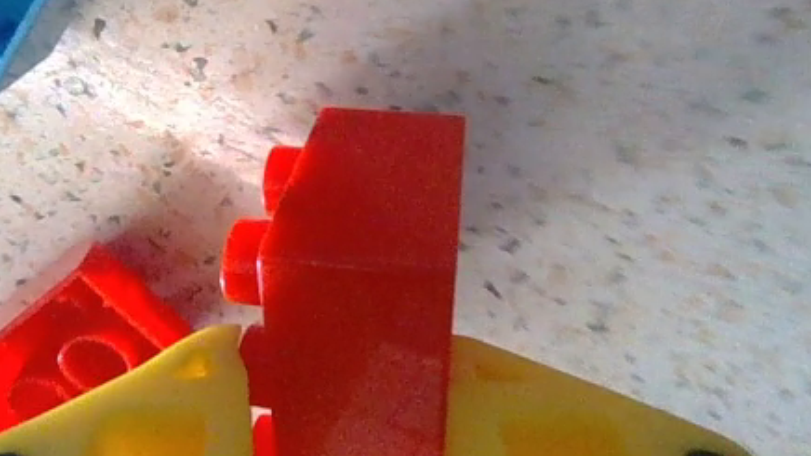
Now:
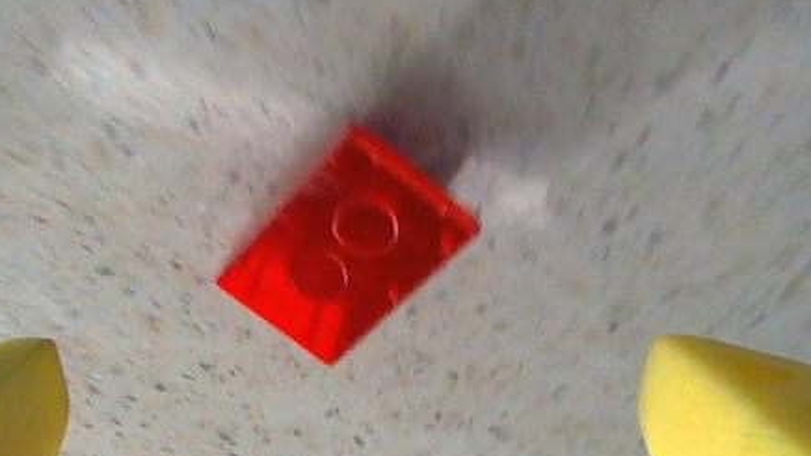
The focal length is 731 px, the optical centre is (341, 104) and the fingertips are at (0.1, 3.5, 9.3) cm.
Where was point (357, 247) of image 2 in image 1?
[80, 381]
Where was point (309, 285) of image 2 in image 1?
[26, 406]
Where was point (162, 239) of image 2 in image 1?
out of view
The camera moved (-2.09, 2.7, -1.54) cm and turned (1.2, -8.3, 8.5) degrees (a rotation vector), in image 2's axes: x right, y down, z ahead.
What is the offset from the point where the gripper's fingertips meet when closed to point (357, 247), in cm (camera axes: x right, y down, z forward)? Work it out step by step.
Match in image 1: (80, 381)
Lens distortion: small
Without the rotation = (80, 381) rotated by (-1.2, 8.3, -8.5) degrees = (235, 415)
Shift in y = 415 - 247 = 168 px
Pixels from centre = 415 - 104 = 311 px
Depth = (focal length · move down - pixels from centre · move ahead) / shift = (731 · 2.7 - 311 · (-1.54)) / 168 = (1973.7 - (-478.94)) / 168 = 2452.64 / 168 = 14.6 cm
Right of the camera = (x - centre x) · depth / focal length = (357 - 341) · 14.6 / 731 = 0.3 cm
Down from the camera = (y - centre y) · depth / focal length = (247 - 104) · 14.6 / 731 = 2.9 cm
Offset = (right, down, depth) - fingertips = (0.3, 2.9, 14.6) - (0.1, 3.5, 9.3) = (0.2, -0.6, 5.3) cm
Is that point where the fingertips would close? no
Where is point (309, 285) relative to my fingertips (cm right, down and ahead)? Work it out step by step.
Match in image 1: (26, 406)
Lens distortion: small
Without the rotation = (26, 406) rotated by (-1.2, 8.3, -8.5) degrees = (189, 444)
Shift in y = 444 - 285 = 159 px
Pixels from centre = 444 - 104 = 340 px
Depth = (focal length · move down - pixels from centre · move ahead) / shift = (731 · 2.7 - 340 · (-1.54)) / 159 = (1973.7 - (-523.6)) / 159 = 2497.3 / 159 = 15.7 cm
Right of the camera = (x - centre x) · depth / focal length = (309 - 341) · 15.7 / 731 = -0.7 cm
Down from the camera = (y - centre y) · depth / focal length = (285 - 104) · 15.7 / 731 = 3.9 cm
Offset = (right, down, depth) - fingertips = (-0.7, 3.9, 15.7) - (0.1, 3.5, 9.3) = (-0.8, 0.4, 6.4) cm
Is that point where the fingertips would close? no
